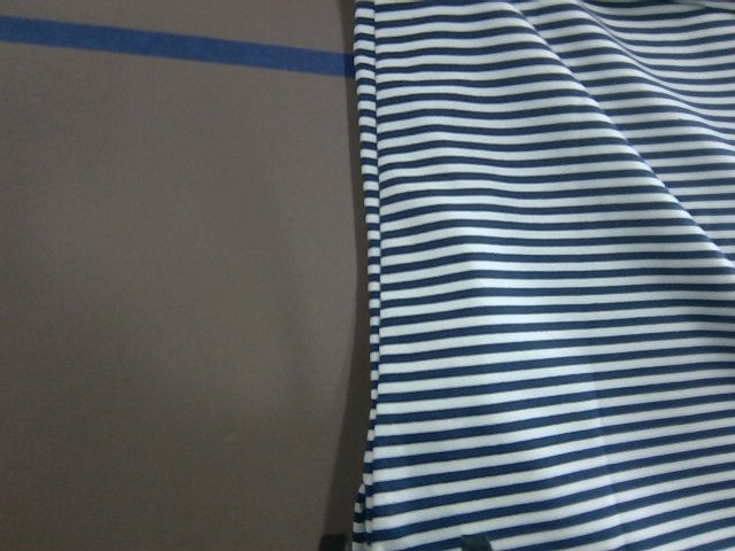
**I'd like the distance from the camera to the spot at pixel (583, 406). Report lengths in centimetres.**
Approx. 19.3 cm

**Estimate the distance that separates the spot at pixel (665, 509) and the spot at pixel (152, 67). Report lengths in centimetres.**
Approx. 24.3 cm

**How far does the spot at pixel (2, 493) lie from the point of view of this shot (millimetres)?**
Approx. 155 mm

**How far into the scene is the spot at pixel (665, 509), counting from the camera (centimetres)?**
Approx. 19.0 cm

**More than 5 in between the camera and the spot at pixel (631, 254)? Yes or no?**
Yes

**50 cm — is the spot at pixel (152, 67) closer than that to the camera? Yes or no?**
Yes

